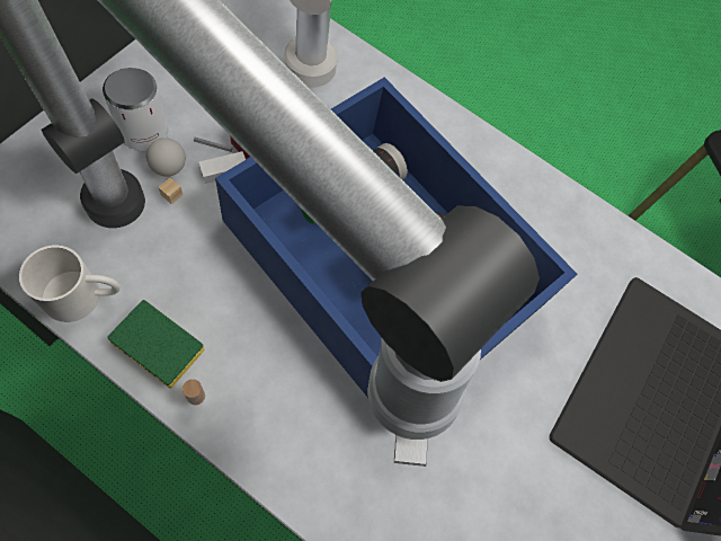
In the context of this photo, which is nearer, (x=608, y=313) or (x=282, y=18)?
(x=608, y=313)

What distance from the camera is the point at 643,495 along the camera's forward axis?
2.756ft

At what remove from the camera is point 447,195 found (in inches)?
37.78

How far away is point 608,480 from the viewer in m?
0.849

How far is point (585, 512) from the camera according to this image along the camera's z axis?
32.82 inches

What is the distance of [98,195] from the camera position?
2.825 feet

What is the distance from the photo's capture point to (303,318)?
2.920ft

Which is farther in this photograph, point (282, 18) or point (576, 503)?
point (282, 18)

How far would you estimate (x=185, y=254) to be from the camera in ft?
2.993

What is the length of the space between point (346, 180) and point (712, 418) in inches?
31.81

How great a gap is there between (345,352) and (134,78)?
0.490m

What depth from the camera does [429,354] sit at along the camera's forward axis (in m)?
0.316

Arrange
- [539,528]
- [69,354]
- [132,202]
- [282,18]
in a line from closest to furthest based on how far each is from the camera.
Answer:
1. [539,528]
2. [132,202]
3. [282,18]
4. [69,354]

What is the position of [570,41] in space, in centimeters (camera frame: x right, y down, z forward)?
(78.1, -85.2, 233.4)

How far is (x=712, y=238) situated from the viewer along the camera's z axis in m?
2.056

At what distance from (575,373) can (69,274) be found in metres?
0.732

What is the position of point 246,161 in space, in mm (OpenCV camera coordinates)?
(-154, -147, 847)

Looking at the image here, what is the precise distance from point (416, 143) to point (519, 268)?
65.7 cm

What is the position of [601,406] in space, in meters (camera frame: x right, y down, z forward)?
(0.338, 0.191, 0.883)

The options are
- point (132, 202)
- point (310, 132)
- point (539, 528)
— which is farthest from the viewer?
point (132, 202)

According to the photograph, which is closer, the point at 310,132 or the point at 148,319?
the point at 310,132

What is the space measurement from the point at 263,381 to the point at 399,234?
58.2cm

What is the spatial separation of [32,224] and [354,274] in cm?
46.9
